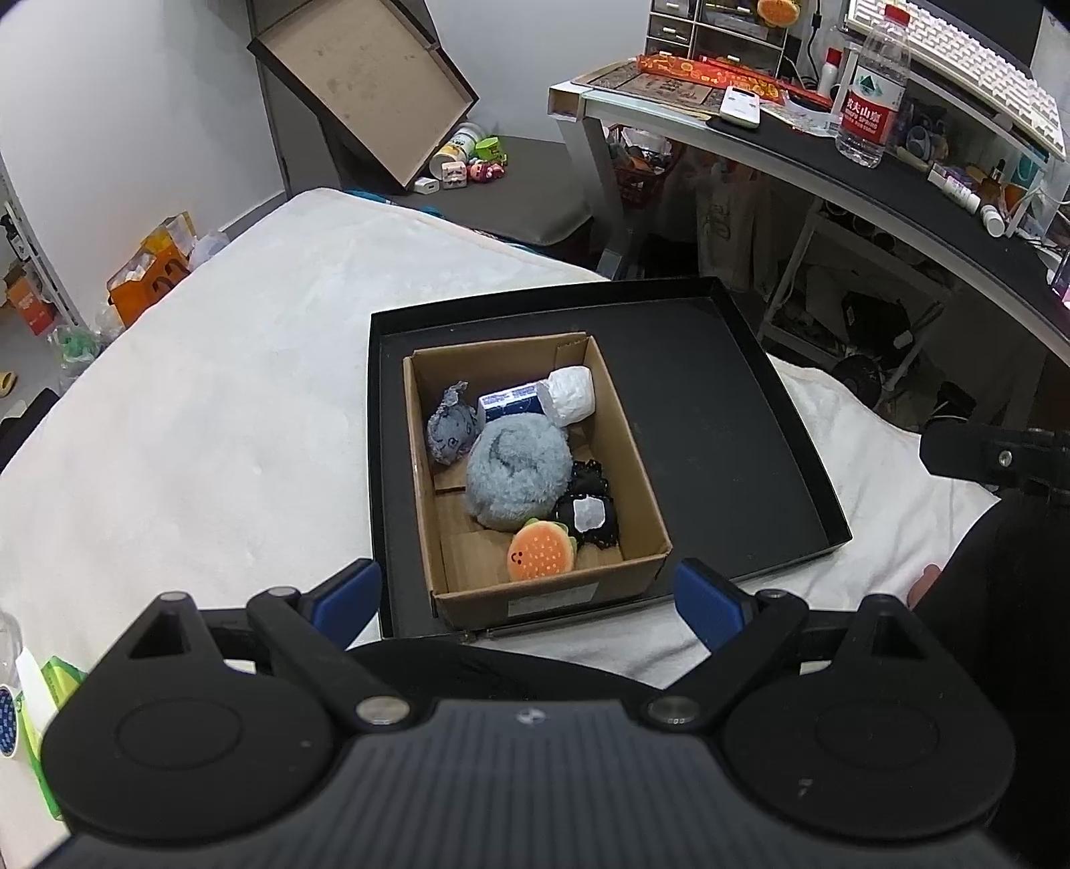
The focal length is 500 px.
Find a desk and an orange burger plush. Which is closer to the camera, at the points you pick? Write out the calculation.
Desk: at (870, 174), depth ≈ 40.1 cm
Orange burger plush: at (540, 552), depth ≈ 35.0 cm
Compare the depths: 35.0 < 40.1
Answer: orange burger plush
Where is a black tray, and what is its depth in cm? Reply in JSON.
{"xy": [709, 428], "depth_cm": 47.2}
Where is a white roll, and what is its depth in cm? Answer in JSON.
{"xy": [569, 395], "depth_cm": 38.9}
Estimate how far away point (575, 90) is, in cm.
45.0
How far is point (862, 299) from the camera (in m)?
0.782
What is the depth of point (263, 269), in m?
0.623
